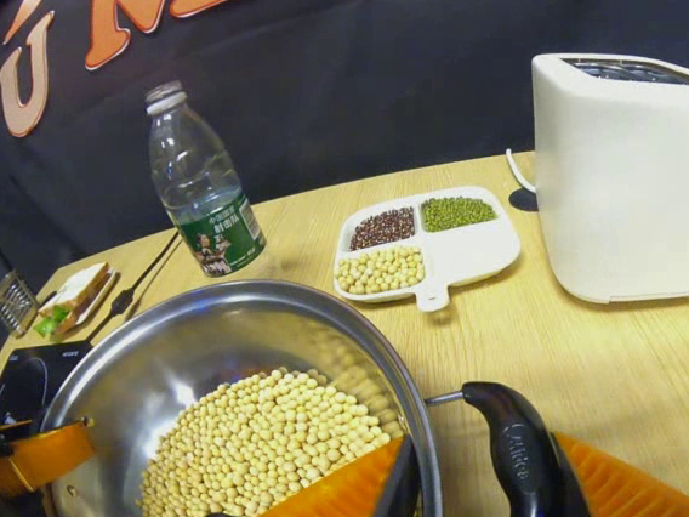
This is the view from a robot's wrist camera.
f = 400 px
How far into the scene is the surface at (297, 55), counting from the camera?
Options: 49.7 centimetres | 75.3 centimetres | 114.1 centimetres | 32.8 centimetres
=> 49.7 centimetres
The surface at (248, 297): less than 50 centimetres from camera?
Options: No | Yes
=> Yes
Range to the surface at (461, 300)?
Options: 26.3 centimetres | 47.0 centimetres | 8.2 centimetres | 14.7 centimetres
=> 26.3 centimetres
